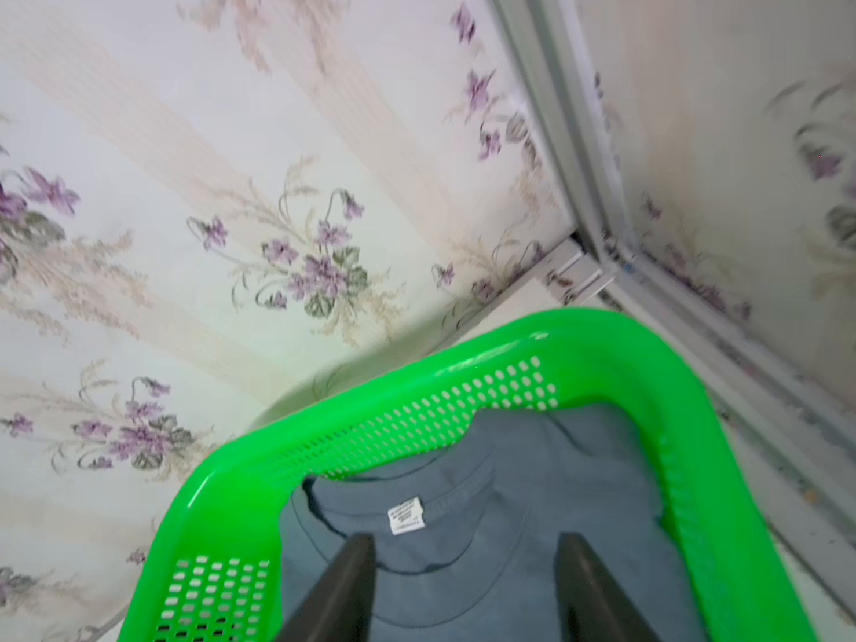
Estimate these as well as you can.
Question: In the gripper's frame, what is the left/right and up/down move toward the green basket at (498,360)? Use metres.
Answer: right 0.022 metres, then down 0.023 metres

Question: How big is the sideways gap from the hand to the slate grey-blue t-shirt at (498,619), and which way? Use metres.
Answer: right 0.022 metres

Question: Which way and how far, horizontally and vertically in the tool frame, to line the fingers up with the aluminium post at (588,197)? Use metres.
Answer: right 0.110 metres, then up 0.035 metres

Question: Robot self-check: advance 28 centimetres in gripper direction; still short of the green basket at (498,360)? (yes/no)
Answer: no

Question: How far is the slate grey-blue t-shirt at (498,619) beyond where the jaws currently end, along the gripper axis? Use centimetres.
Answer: 6.5 centimetres

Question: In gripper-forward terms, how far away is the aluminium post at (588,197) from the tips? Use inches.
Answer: 11.2 inches

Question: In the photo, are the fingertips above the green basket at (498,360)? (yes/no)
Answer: no

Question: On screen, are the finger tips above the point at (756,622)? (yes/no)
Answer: yes

